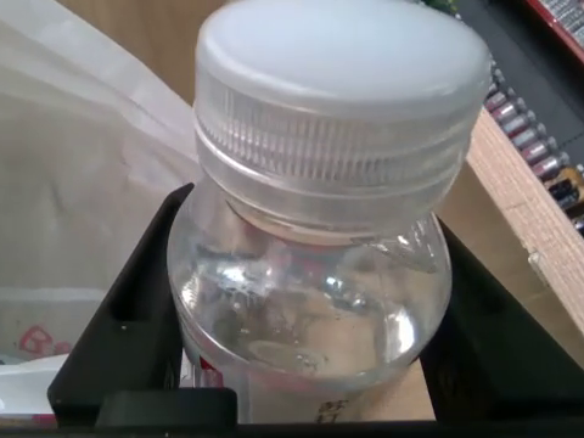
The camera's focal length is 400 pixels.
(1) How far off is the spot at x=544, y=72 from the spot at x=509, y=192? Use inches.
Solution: around 62.9 inches
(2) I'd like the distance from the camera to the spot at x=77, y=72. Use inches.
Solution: around 9.1 inches
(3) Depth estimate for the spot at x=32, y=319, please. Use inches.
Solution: around 7.9 inches
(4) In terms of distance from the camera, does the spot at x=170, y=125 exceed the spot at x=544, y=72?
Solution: nope
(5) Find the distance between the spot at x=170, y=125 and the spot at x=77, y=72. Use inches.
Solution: around 2.6 inches
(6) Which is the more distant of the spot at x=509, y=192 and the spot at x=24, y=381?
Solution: the spot at x=509, y=192
